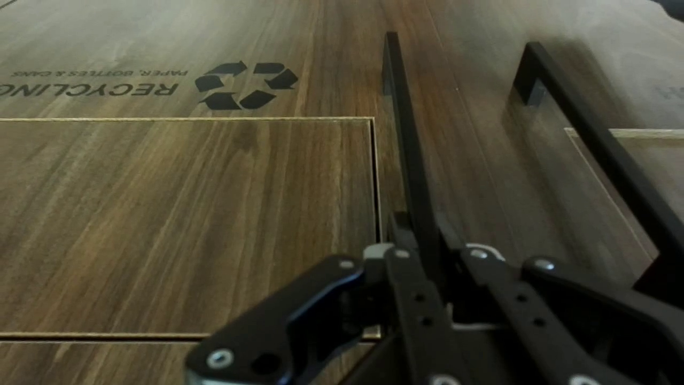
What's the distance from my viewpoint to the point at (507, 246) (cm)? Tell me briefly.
Estimated at 18.6 centimeters.
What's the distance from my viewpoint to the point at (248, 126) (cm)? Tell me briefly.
Estimated at 25.5 centimeters.
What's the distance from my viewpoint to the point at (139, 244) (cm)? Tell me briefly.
Estimated at 18.6 centimeters.
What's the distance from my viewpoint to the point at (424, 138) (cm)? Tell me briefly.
Estimated at 24.9 centimeters.
